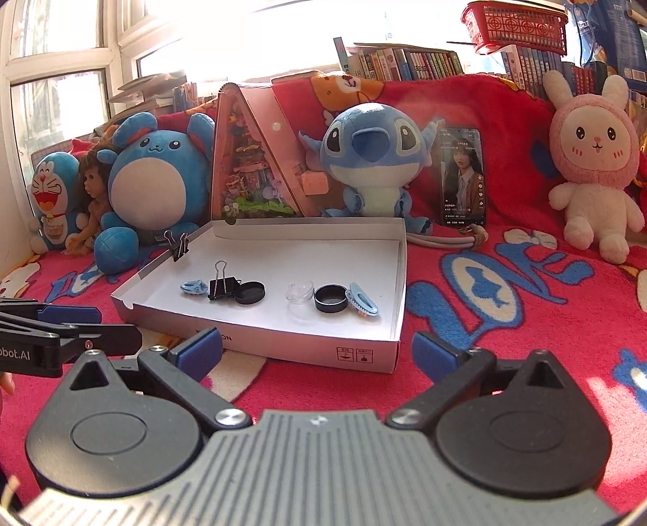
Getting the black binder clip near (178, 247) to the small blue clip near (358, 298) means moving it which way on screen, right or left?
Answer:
right
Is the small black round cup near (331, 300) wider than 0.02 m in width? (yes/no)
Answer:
yes
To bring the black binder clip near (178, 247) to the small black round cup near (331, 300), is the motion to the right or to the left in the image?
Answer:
right
